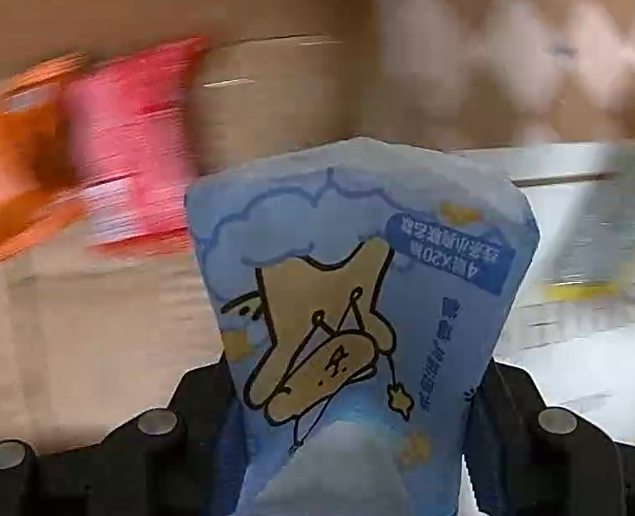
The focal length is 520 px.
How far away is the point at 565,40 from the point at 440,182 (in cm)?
27.4

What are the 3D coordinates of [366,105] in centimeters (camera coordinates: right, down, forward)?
(2.6, -8.2, 27.1)

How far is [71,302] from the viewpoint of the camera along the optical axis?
26.5 cm

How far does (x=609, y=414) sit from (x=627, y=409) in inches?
0.67

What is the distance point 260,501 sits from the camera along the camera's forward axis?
0.10 m

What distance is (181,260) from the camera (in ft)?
0.88

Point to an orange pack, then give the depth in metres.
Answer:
(24, 167), 0.218 metres

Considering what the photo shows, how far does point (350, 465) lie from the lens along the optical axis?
100 mm

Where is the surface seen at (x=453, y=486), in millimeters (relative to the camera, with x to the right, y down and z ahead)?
(28, 49, 100)

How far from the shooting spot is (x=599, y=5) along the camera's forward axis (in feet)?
0.92

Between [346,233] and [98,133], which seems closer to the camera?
[346,233]

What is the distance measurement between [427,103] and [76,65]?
0.19m

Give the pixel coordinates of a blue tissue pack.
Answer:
[349,332]

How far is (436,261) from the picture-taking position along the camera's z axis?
0.08 meters

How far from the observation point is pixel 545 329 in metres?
0.30

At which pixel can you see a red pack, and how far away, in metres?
(133, 150), 0.226 metres

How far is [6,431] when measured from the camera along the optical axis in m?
0.27

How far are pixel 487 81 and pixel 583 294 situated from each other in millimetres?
146

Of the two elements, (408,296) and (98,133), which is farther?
(98,133)

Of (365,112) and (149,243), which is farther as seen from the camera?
(365,112)
